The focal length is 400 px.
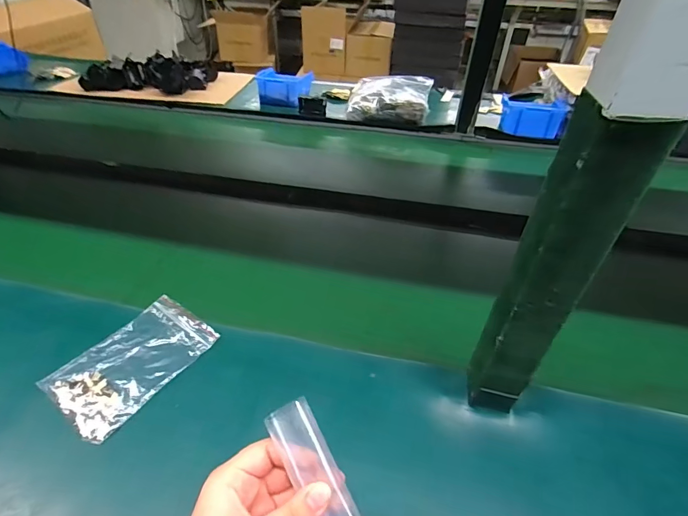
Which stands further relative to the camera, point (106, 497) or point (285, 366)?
point (285, 366)

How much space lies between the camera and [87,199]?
0.931 meters

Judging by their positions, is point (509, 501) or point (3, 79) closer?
point (509, 501)

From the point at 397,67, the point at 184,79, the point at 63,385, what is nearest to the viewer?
the point at 63,385

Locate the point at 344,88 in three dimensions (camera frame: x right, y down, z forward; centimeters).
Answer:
(0.1, -45.2, 107.1)

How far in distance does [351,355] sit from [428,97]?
2.821ft

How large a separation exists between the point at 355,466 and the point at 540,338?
201mm

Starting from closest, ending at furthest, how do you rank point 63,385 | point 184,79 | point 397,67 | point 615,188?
1. point 615,188
2. point 63,385
3. point 184,79
4. point 397,67

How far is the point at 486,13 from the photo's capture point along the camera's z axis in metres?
0.727

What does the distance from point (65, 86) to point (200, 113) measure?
375 mm

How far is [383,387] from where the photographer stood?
0.418m

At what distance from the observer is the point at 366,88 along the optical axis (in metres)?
0.956

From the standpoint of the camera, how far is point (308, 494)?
24.0 centimetres

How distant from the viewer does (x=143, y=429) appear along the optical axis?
37.5 centimetres

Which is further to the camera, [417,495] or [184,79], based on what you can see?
[184,79]

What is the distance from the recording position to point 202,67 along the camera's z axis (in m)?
1.065

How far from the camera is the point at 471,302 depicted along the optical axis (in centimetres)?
48.8

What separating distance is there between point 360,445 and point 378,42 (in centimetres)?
240.7

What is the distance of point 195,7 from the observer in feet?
7.845

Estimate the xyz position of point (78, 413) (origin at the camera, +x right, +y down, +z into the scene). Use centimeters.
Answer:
(-25.5, 15.0, 37.6)

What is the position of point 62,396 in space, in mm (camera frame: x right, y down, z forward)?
(-278, 137, 385)

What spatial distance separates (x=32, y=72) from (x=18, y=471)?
3.760 feet

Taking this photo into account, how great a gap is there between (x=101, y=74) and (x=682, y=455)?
4.264ft
